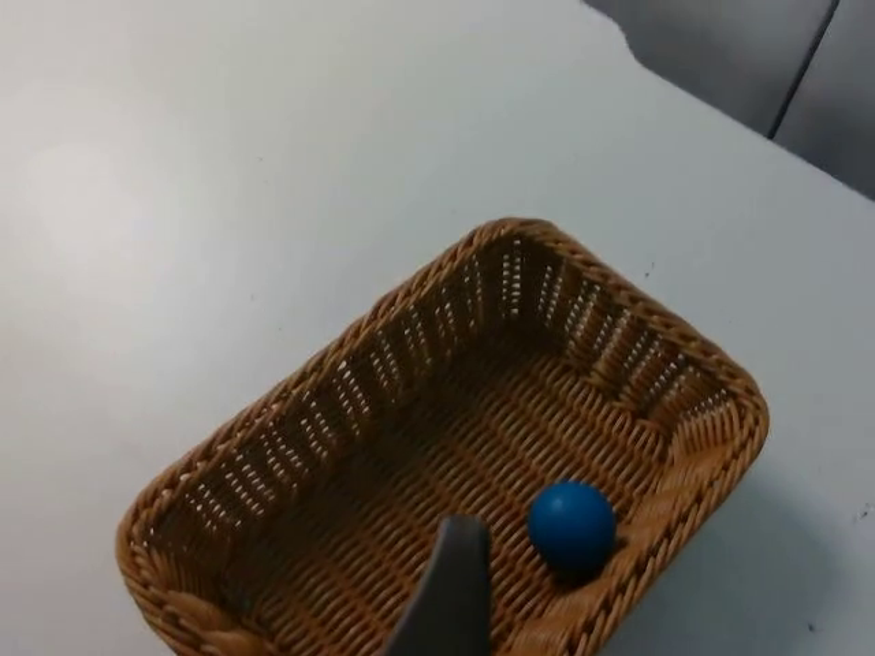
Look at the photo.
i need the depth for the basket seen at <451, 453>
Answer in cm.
48.1 centimeters
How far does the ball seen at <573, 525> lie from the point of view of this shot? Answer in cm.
41.6 centimeters
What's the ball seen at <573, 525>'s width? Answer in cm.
4.4 centimeters
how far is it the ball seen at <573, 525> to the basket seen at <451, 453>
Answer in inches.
3.6 inches
